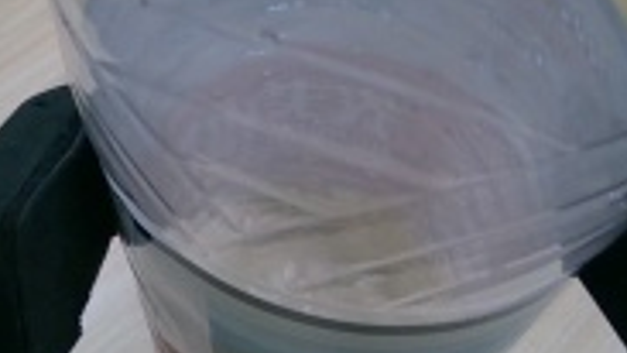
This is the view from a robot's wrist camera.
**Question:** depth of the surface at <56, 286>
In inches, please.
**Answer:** roughly 3.1 in

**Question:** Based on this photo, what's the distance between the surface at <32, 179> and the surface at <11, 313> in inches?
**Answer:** roughly 0.5 in

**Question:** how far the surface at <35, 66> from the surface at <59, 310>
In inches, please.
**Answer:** roughly 11.8 in

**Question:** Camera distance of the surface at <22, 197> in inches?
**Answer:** roughly 2.9 in

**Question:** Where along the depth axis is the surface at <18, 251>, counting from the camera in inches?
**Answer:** roughly 2.8 in

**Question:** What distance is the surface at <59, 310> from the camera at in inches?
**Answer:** roughly 3.2 in

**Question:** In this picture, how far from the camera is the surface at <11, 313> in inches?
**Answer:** roughly 2.9 in

